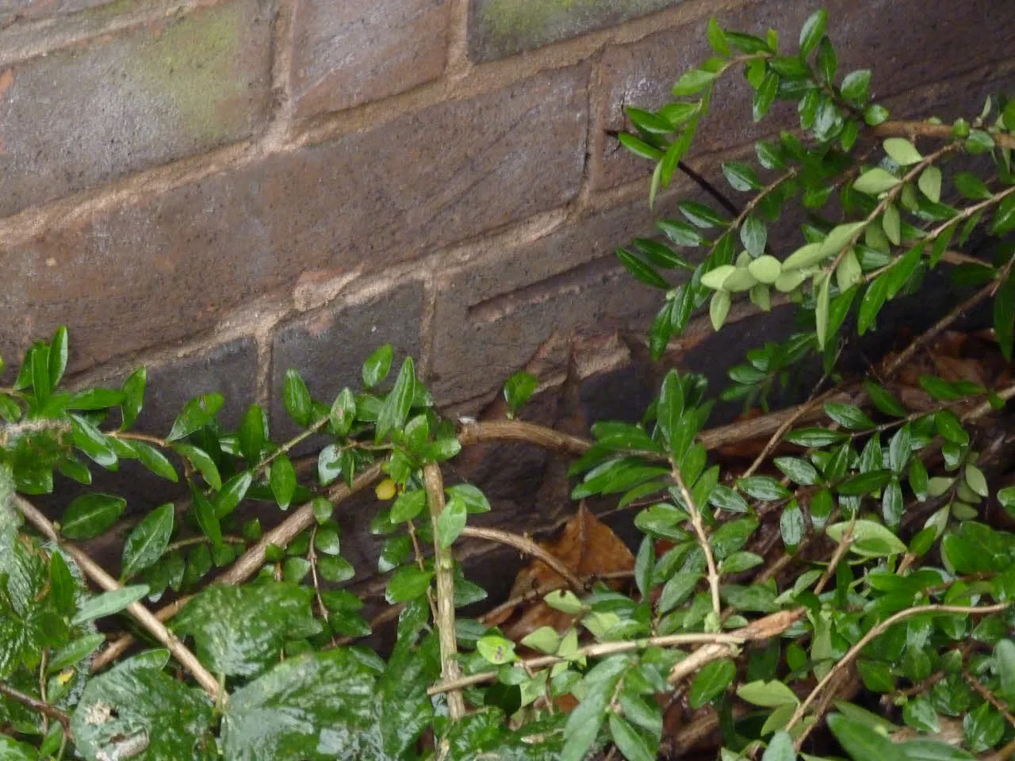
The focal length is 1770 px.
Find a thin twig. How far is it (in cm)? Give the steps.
Position in the image: (250, 556)
Edges: (91, 667), (381, 463)
Apparent size = sqrt((381 - 91)**2 + (667 - 463)**2) = 355 px
Actual size ~ 17.9 cm
Distance from the camera = focal length * actual size / apparent size = 1770 * 17.9 / 355 = 89.2 cm
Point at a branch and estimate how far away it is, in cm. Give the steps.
Position in the image: (640, 644)
Edges: (427, 690), (801, 614)
Apparent size = sqrt((801 - 427)**2 + (690 - 614)**2) = 382 px
Actual size ~ 16.6 cm
Distance from the camera = focal length * actual size / apparent size = 1770 * 16.6 / 382 = 76.9 cm
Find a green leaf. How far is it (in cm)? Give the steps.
Position in the image: (246, 624)
Edges: (180, 633), (310, 611)
Apparent size = sqrt((310 - 180)**2 + (633 - 611)**2) = 132 px
Actual size ~ 5.8 cm
Distance from the camera = focal length * actual size / apparent size = 1770 * 5.8 / 132 = 77.8 cm
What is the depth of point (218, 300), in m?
0.92
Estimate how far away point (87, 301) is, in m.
0.88
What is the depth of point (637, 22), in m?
0.95
